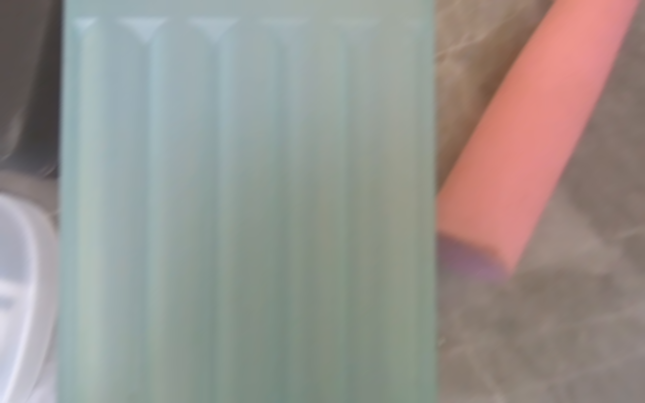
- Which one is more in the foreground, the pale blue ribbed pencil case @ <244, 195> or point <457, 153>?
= pale blue ribbed pencil case @ <244, 195>
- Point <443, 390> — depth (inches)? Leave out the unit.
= 5.3
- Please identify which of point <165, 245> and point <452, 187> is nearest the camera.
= point <165, 245>
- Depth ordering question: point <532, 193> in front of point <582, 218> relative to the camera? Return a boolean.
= true
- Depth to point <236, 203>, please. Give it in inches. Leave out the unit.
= 3.1
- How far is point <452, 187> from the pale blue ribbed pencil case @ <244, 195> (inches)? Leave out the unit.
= 2.6
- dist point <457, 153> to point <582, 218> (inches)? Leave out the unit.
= 1.7
